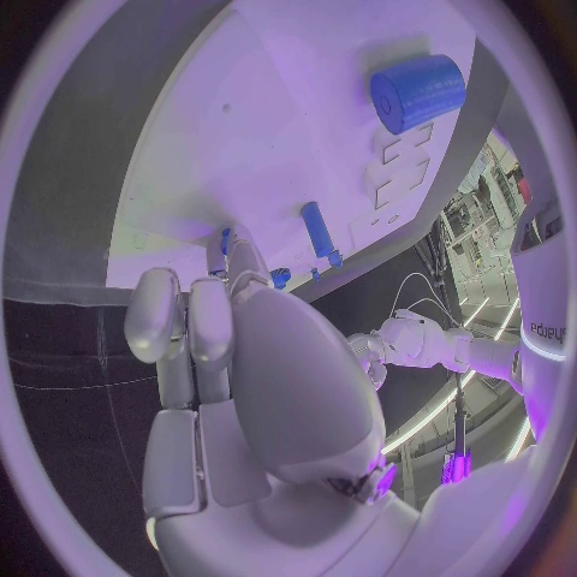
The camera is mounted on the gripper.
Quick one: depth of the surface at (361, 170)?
Relative to the camera, the surface at (361, 170) sits at a depth of 0.127 metres.

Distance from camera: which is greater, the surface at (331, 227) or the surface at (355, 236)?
Comparing how far the surface at (331, 227) and the surface at (355, 236) are from the camera, the farther is the surface at (355, 236).

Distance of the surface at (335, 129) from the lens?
In this image, the depth of the surface at (335, 129) is roughly 0.086 metres.

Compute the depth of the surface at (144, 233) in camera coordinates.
The surface at (144, 233) is at a depth of 0.099 metres.

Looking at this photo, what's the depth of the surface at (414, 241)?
The surface at (414, 241) appears at a camera distance of 0.525 metres.

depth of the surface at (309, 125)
The depth of the surface at (309, 125) is 0.081 metres.

